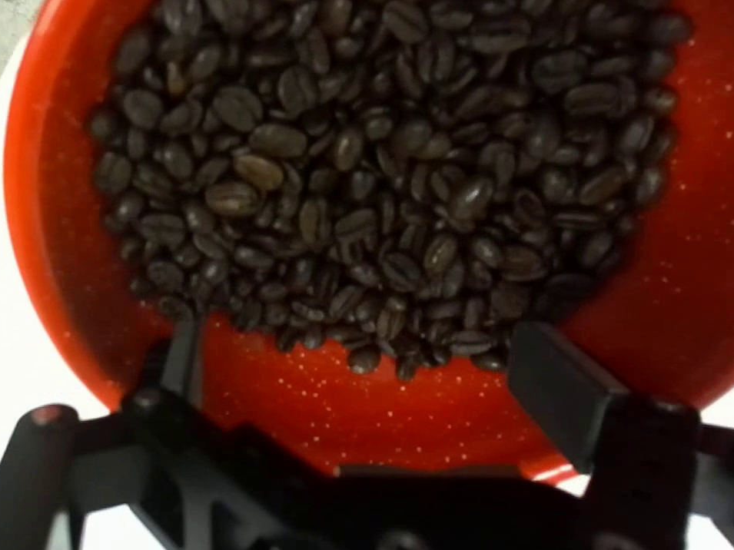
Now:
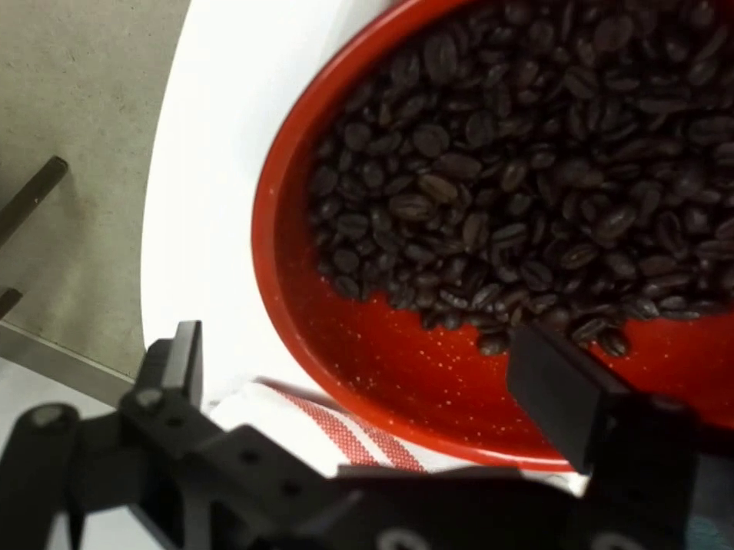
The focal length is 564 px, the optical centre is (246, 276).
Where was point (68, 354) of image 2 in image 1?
out of view
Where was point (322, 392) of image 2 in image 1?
out of view
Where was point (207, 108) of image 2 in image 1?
out of view
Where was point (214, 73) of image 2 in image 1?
out of view
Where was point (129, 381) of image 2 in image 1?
hidden
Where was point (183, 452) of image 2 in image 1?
on the gripper
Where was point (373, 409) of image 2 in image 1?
out of view
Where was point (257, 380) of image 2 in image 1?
out of view
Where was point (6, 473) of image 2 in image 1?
on the gripper
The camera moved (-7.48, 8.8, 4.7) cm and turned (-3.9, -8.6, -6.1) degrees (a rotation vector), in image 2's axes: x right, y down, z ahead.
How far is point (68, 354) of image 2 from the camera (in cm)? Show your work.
Same point in image 1: out of view, so can't triangulate
Depth: about 157.4 cm
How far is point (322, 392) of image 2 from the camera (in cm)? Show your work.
Same point in image 1: out of view, so can't triangulate
Depth: about 26.6 cm
